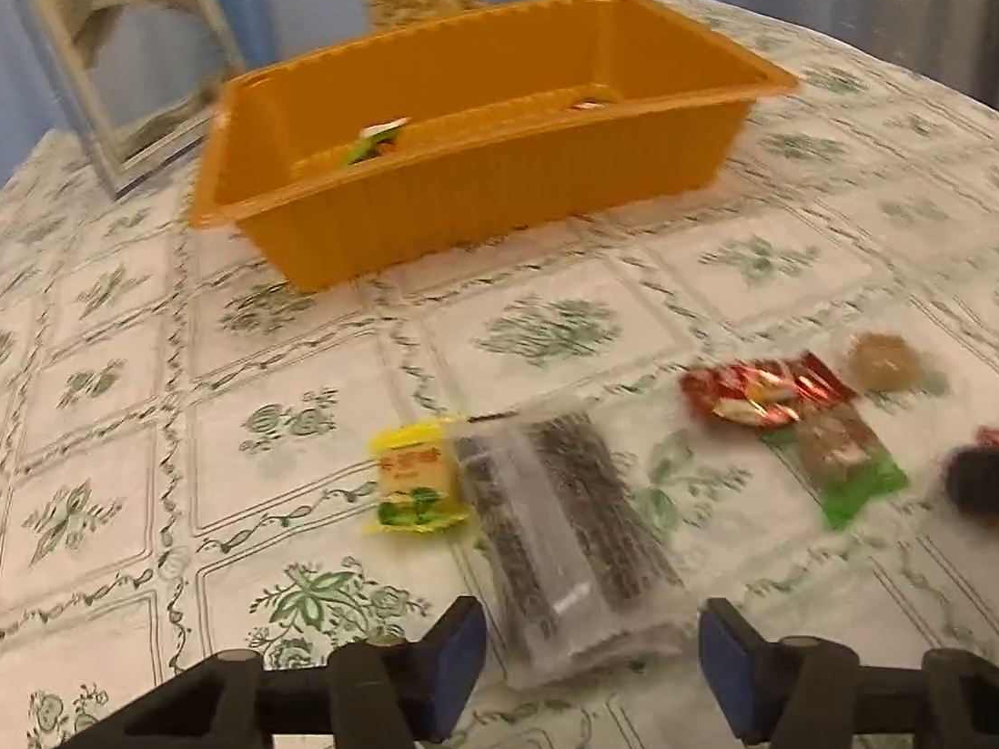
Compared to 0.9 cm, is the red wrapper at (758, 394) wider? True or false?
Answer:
true
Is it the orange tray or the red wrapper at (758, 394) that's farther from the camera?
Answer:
Probably the orange tray.
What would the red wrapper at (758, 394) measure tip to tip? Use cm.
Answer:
Probably 5.0 cm.
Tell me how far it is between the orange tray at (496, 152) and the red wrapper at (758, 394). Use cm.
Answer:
Approximately 14.3 cm.
